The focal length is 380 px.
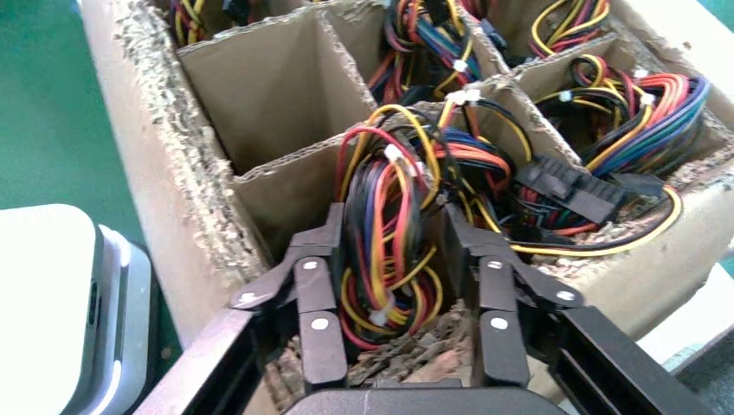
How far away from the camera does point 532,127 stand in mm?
196

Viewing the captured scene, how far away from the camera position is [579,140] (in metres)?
0.217

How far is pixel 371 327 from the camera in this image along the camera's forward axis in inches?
6.15

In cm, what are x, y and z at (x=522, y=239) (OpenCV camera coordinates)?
(7.3, 1.4, 18.1)

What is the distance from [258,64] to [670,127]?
212 mm

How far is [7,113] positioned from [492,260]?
5.135 feet

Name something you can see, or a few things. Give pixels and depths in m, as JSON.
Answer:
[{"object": "power supply", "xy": [390, 259], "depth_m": 0.153}]

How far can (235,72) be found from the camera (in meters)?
0.215

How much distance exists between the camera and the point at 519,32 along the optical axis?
25.1 centimetres

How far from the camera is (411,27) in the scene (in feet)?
0.669

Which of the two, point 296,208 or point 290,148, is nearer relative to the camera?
point 296,208

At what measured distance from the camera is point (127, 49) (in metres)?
0.172

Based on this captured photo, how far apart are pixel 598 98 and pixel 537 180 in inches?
2.67

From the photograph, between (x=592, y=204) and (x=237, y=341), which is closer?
(x=237, y=341)

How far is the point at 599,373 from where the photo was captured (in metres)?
0.077

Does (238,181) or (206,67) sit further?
(206,67)

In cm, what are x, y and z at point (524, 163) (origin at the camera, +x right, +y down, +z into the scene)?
(8.2, -2.5, 19.9)

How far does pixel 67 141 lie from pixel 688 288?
56.54 inches
